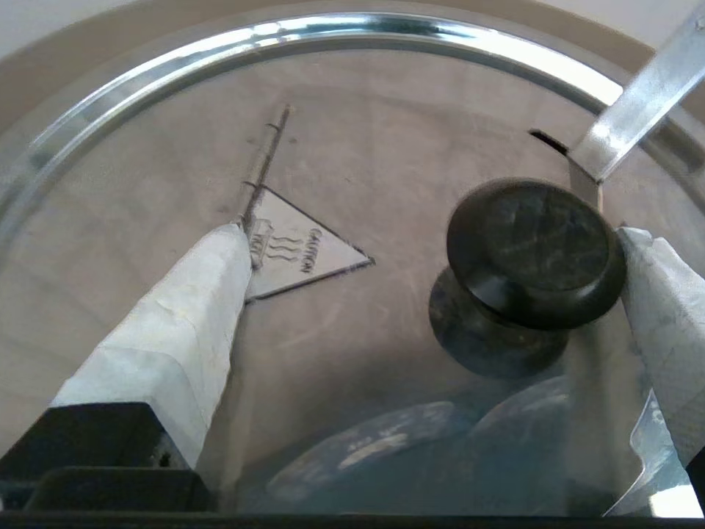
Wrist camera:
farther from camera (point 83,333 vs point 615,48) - Point 615,48.
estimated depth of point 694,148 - 6 inches.
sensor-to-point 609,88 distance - 7 inches.
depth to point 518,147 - 7 inches.
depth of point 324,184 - 6 inches.
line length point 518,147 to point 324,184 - 3 inches.
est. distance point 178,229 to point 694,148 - 7 inches.
